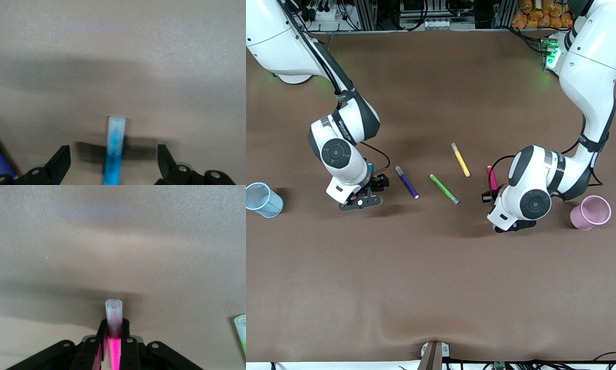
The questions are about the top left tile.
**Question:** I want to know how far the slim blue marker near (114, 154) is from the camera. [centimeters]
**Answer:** approx. 13.9 centimeters

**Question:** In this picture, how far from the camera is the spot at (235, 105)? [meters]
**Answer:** approx. 0.139 meters

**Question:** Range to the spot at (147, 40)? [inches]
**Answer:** approx. 5.1 inches

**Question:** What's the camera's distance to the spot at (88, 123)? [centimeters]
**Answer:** approx. 14.6 centimeters

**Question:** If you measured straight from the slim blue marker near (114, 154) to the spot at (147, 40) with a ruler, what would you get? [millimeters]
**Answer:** approx. 108 millimeters

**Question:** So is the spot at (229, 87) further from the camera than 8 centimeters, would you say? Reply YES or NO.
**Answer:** YES

